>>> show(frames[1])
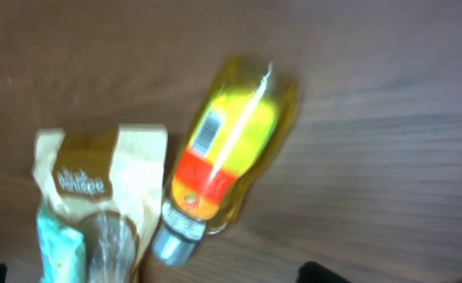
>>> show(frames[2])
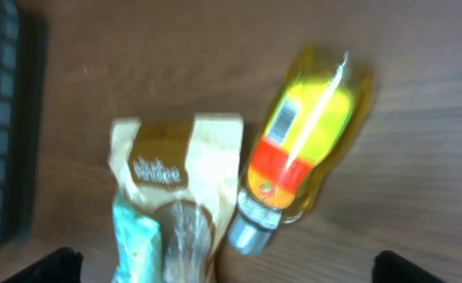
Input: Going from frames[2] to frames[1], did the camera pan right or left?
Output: right
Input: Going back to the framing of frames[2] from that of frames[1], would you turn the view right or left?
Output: left
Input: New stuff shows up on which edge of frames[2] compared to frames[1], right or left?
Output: left
